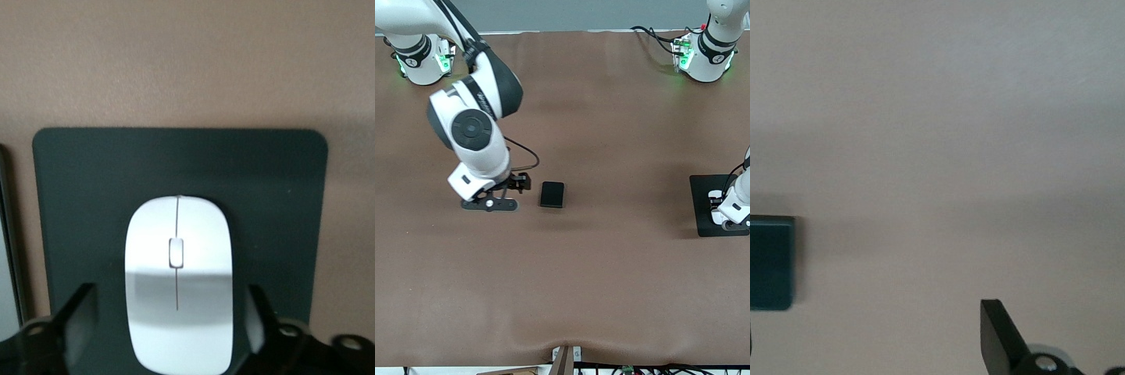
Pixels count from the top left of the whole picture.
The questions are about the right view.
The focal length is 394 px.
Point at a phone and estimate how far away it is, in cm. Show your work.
Location: (751, 260)
Endpoints: (751, 215), (751, 309)
Apparent size = 309 - 215 = 94 px
Physical size ~ 8.5 cm
Depth = focal length * physical size / apparent size = 394 * 8.5 / 94 = 35.6 cm
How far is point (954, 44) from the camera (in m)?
0.325
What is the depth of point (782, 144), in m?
0.332
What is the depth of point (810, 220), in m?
0.345
